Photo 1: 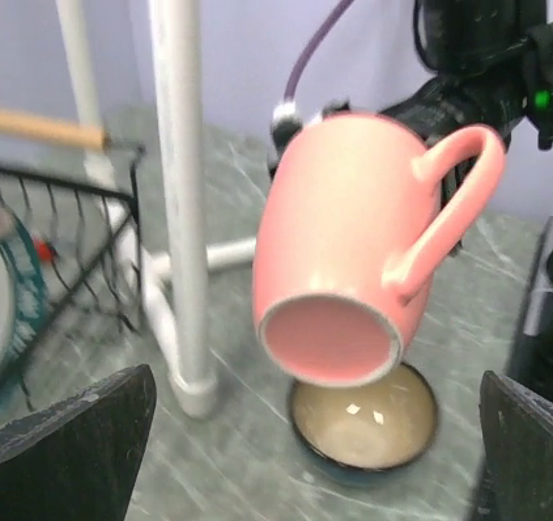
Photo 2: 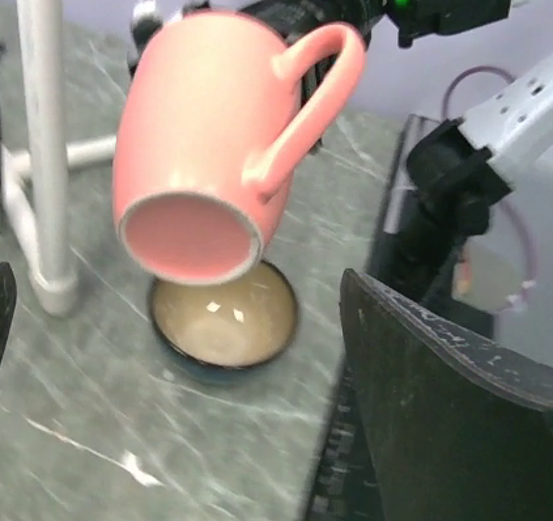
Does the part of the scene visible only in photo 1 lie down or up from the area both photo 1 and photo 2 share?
up
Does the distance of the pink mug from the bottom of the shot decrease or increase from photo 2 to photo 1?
decrease
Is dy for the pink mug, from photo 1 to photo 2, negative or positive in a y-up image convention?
positive
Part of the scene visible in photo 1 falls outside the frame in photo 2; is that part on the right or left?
left
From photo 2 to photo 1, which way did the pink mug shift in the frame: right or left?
right
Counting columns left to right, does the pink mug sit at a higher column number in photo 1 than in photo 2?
yes
